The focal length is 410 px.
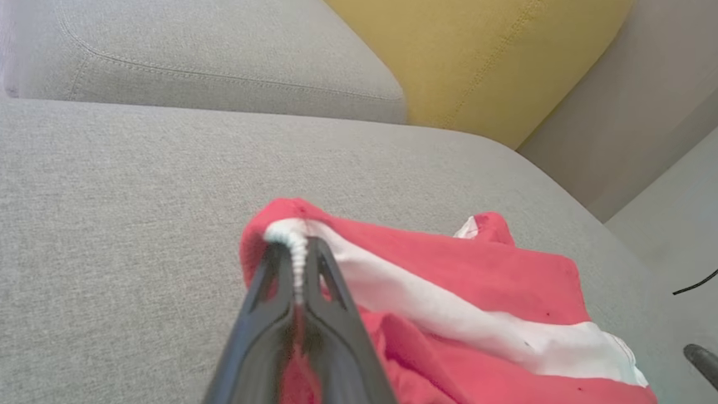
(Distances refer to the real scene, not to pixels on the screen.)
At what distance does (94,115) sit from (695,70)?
0.931 metres

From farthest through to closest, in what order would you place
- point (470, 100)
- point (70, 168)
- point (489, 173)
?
point (470, 100)
point (489, 173)
point (70, 168)

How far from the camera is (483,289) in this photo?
217 millimetres

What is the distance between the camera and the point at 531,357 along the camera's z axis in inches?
7.24

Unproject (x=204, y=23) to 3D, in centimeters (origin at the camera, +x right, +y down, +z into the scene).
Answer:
(-20.0, -23.4, 51.3)

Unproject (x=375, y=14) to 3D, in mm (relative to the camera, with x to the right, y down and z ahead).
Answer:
(31, -385, 860)

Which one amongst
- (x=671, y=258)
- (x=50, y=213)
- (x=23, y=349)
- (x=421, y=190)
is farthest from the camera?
(x=671, y=258)

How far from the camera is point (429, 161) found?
18.16 inches

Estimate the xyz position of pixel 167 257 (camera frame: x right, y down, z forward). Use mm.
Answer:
(-103, 30, 205)

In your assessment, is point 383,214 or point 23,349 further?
point 383,214

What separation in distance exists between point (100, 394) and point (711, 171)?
3.913 ft

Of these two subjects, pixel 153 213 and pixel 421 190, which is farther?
pixel 421 190

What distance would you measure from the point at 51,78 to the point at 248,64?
0.231 metres

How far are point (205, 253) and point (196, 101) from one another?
318 millimetres

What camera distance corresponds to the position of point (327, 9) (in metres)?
0.858

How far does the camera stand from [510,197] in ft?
1.592

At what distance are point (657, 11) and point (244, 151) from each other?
854 millimetres

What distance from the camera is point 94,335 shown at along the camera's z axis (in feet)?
0.521

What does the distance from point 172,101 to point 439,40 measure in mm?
495

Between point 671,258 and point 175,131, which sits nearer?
point 175,131

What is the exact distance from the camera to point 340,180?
0.339m

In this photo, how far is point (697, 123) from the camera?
0.854 metres

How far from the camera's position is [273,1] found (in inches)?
26.67
